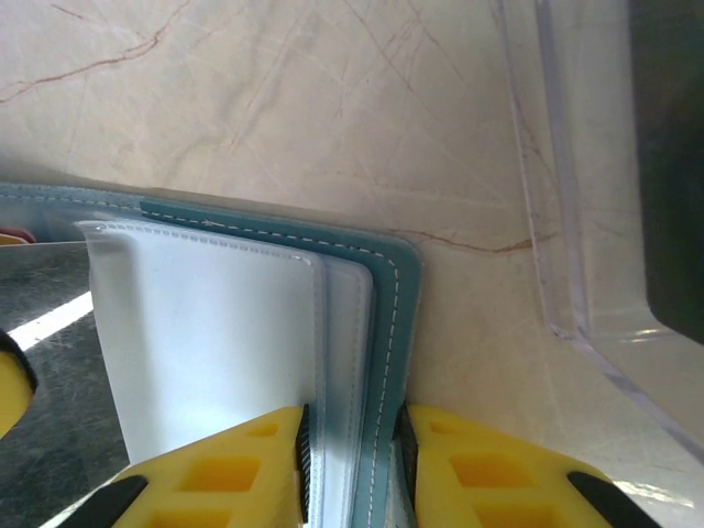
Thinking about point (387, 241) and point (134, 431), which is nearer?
point (387, 241)

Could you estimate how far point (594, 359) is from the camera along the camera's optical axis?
0.074 m

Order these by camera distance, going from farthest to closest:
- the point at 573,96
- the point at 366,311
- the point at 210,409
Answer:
the point at 210,409 > the point at 366,311 > the point at 573,96

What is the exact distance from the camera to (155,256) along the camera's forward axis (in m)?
0.091

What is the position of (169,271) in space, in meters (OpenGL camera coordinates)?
(-0.038, -0.001, -0.091)

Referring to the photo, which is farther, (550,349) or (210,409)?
(210,409)

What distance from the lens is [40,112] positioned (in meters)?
0.089

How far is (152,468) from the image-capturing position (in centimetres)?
6.6

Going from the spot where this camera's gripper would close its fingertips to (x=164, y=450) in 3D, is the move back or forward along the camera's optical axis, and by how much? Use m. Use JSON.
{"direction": "forward", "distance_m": 0.021}

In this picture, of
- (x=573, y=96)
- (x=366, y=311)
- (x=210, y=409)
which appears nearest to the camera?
(x=573, y=96)

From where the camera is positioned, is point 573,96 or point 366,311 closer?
point 573,96

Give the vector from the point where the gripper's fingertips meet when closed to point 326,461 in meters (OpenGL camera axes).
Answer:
(-0.006, -0.010, -0.006)

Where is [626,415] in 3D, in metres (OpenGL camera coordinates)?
(0.050, -0.027, -0.077)

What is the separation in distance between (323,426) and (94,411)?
6.1 cm

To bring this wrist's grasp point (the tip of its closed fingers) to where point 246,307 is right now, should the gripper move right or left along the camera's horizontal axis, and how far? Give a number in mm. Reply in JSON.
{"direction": "left", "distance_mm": 22}

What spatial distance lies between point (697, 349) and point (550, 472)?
1.26 inches

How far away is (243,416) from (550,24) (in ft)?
0.311

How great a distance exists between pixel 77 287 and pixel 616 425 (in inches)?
4.52

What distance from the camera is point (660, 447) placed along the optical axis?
7.8cm

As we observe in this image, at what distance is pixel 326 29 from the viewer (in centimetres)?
6.6

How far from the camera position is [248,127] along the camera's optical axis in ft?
0.250

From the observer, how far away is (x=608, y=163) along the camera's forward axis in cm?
6.1

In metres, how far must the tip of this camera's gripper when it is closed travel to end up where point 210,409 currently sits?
0.036

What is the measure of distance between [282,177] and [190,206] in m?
0.021

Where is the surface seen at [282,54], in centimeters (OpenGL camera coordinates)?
(-1.0, 3.4, -6.9)

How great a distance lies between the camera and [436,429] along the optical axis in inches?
3.08

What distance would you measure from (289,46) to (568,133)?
1.74 inches
